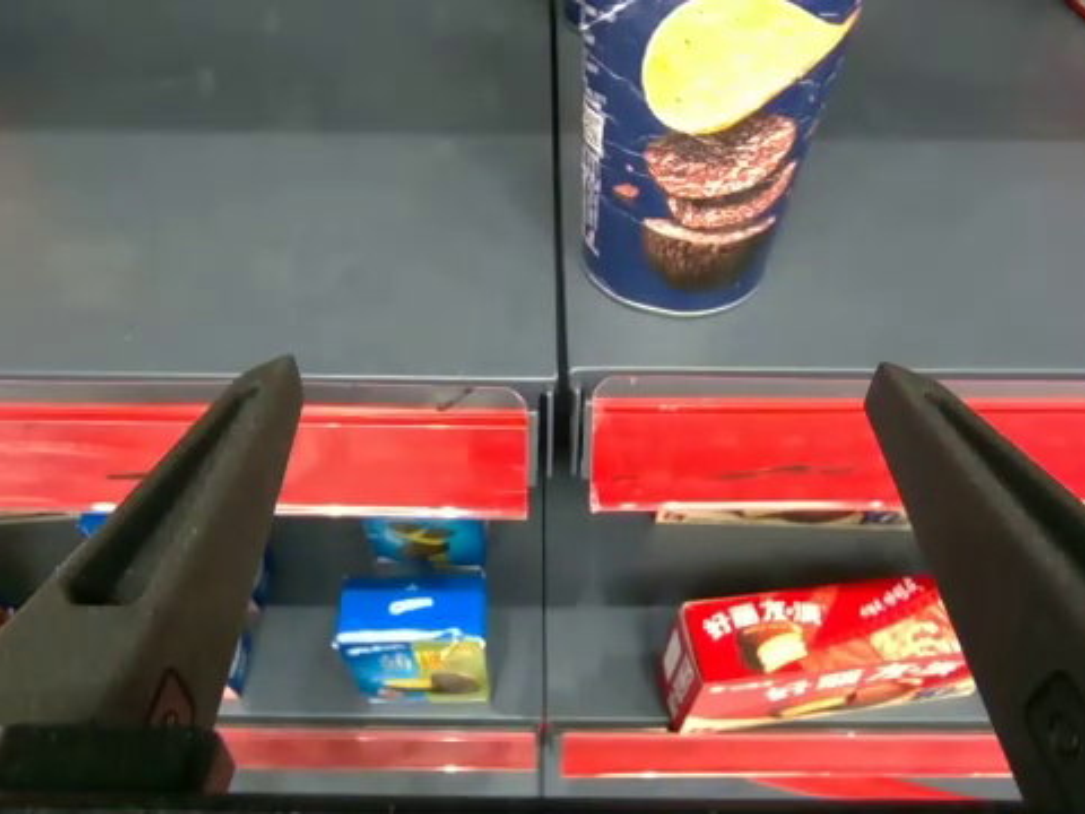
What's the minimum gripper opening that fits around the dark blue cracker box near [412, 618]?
96 mm
